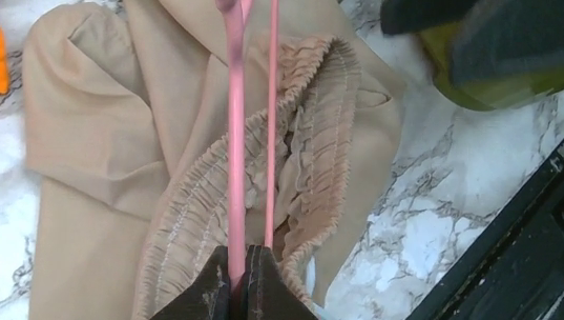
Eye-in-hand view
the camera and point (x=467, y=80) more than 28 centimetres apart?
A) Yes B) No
B) No
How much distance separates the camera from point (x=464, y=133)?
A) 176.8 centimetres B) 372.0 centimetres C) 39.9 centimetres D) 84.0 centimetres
C) 39.9 centimetres
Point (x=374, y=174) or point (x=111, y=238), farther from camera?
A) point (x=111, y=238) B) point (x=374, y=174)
B) point (x=374, y=174)
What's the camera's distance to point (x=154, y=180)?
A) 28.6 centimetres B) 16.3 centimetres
A) 28.6 centimetres
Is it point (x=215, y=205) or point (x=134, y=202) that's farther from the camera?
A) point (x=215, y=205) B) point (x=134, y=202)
B) point (x=134, y=202)
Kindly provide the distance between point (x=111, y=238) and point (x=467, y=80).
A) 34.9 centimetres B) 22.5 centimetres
B) 22.5 centimetres
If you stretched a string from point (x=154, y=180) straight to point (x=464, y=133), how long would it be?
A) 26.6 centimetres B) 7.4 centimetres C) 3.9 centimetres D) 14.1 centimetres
A) 26.6 centimetres
